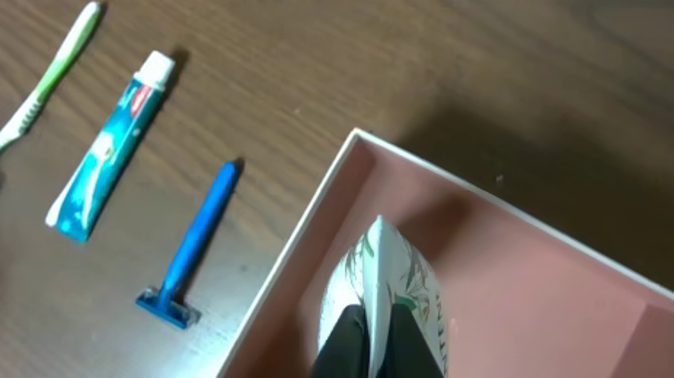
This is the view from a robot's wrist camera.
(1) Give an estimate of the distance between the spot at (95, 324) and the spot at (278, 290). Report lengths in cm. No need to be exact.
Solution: 17 cm.
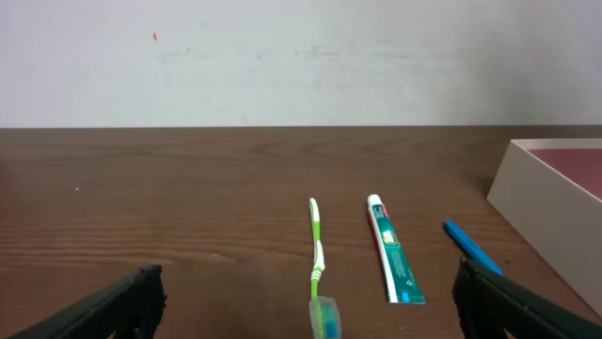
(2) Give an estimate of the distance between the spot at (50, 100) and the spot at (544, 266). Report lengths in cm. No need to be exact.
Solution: 80 cm.
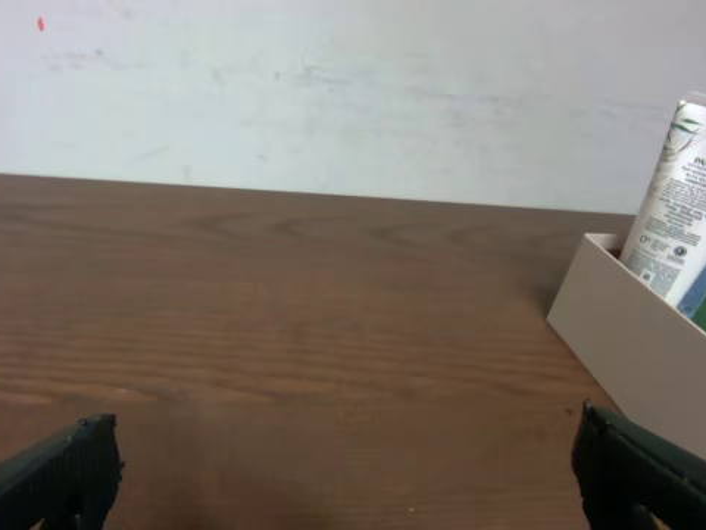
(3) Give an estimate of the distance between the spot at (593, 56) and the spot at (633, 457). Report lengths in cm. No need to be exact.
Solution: 64 cm.
